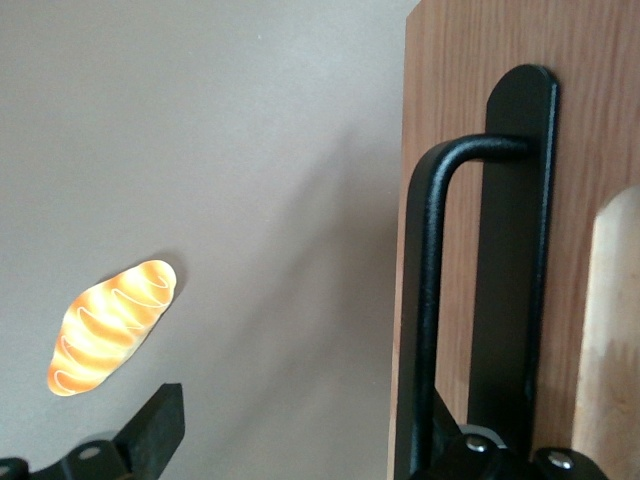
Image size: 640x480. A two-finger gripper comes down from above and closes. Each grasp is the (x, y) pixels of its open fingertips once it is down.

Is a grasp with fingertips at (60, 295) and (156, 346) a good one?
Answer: Yes

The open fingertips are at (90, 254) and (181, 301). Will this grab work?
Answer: No

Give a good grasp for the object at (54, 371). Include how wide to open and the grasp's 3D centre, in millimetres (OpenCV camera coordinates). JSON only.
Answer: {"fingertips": [[64, 293], [155, 345]], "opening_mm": 86, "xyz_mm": [-183, 64, 333]}

